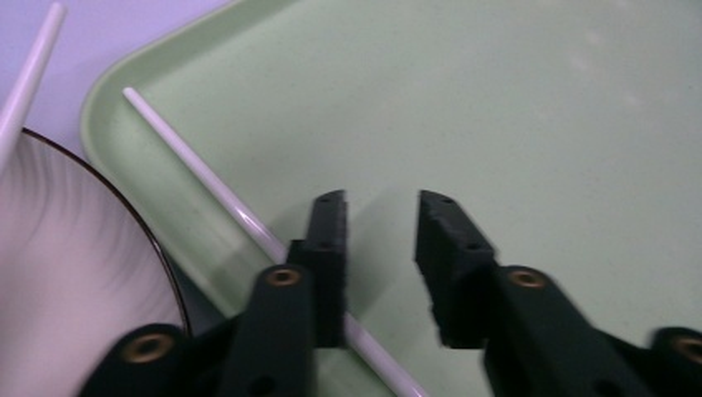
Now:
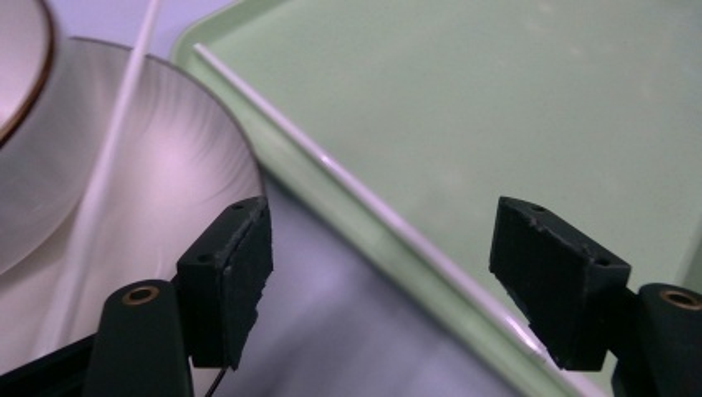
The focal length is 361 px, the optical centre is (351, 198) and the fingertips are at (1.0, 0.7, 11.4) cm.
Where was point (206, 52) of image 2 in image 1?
[138, 98]
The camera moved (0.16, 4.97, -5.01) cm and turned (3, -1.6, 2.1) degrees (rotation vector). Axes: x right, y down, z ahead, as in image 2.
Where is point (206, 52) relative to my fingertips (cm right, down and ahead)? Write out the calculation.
Same point in image 1: (138, 98)
Lens distortion: small
Without the rotation = (138, 98) rotated by (-3, 1.6, -2.1) degrees = (151, 127)
Disparity in y = 127 - 52 = 75 px
Pixels from centre = 127 - 198 = -71 px
Depth = (focal length * move down - pixels from centre * move ahead) / disparity = (361 * 4.97 - (-71) * (-5.01)) / 75 = (1794.17 - 355.71) / 75 = 1438.46 / 75 = 19.2 cm
Right of the camera = (x - centre x) * depth / focal length = (206 - 351) * 19.2 / 361 = -7.7 cm
Down from the camera = (y - centre y) * depth / focal length = (52 - 198) * 19.2 / 361 = -7.8 cm
From the fingertips = (right, down, depth) - fingertips = (-7.7, -7.8, 19.2) - (1.0, 0.7, 11.4) = (-8.7, -8.5, 7.8) cm
If I closed now, would that point be between the fingertips? no
